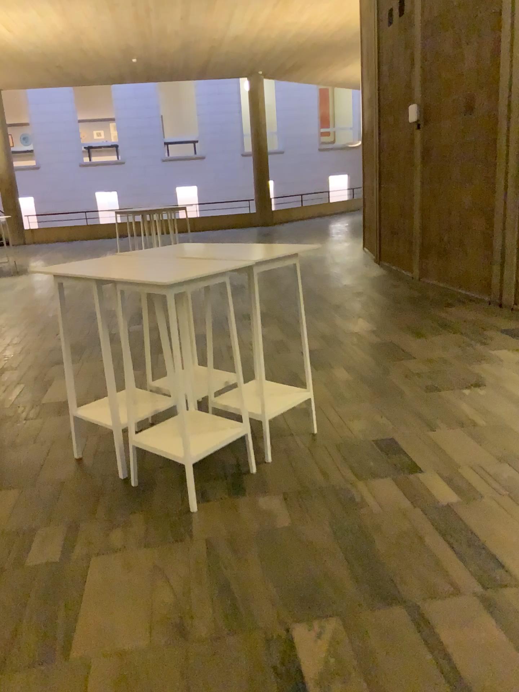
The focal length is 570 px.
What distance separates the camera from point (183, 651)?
1.99 metres

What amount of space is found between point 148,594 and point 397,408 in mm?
2215

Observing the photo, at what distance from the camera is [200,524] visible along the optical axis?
2.73 m

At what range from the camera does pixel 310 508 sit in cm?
280

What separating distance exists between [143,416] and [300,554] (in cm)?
134

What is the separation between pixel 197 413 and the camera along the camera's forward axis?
10.8ft

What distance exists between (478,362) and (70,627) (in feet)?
12.0

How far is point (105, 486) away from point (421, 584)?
5.68 ft

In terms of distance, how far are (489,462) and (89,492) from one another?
2178mm

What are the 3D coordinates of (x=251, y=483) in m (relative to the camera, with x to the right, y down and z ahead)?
(-0.04, 0.78, 3.08)

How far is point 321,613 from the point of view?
2.12 m

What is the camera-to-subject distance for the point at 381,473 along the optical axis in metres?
3.10

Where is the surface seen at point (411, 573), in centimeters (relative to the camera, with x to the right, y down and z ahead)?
(61, 94, 231)

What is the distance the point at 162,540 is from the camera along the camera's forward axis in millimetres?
2625

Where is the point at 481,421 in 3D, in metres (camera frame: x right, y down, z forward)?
(1.41, 0.53, 3.63)

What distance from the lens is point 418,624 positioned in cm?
204

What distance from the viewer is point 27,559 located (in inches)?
101

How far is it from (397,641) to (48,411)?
3177mm
